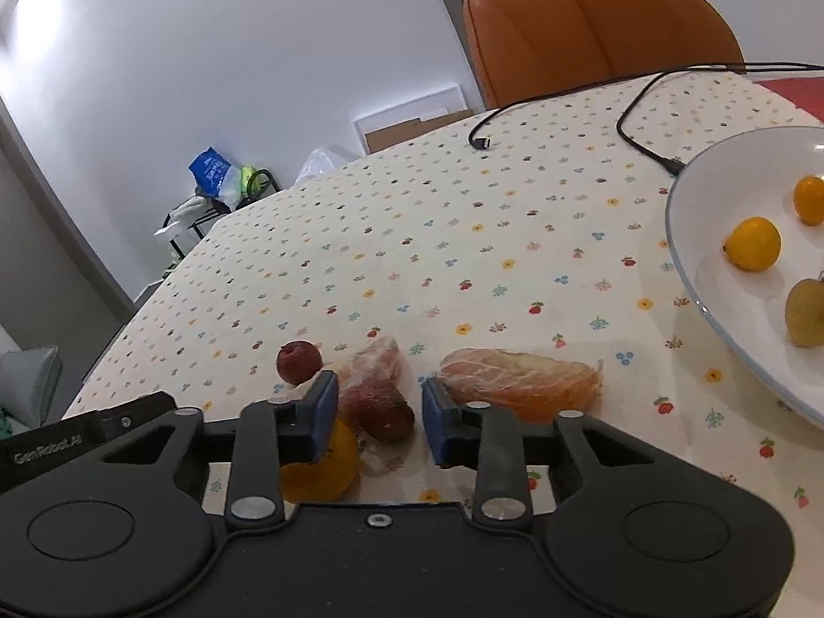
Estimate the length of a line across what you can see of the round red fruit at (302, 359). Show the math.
True span ≈ 2.5 cm
Opposite edges: (277, 372), (319, 351)
Span in the image = sqrt((319 - 277)^2 + (372 - 351)^2) = 47 px
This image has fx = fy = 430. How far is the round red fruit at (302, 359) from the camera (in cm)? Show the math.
Depth = focal length * true span / span in the image = 430 * 2.5 / 47 = 22.9 cm
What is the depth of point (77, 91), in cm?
171.0
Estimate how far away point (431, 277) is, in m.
0.250
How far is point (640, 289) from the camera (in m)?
0.171
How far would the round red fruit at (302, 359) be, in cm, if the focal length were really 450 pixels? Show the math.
Depth = focal length * true span / span in the image = 450 * 2.5 / 47 = 23.9 cm
